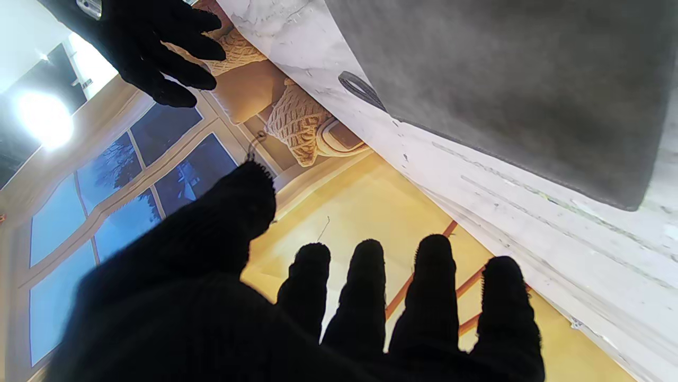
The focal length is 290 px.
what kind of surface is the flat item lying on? it's on a white surface with grey marble-like streaks.
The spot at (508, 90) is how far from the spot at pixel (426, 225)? 0.389 meters
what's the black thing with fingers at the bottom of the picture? it's a hand that looks like it's covered in a black fuzzy glove, probably the robot's own.
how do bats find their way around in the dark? many bats use echolocation, making high-pitched calls and listening for the echoes.
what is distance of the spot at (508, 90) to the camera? 0.193 meters
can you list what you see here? there are two black hands, a flat grey item with a small loop, a white marbled surface, some tan cushions, a window and a bright light.
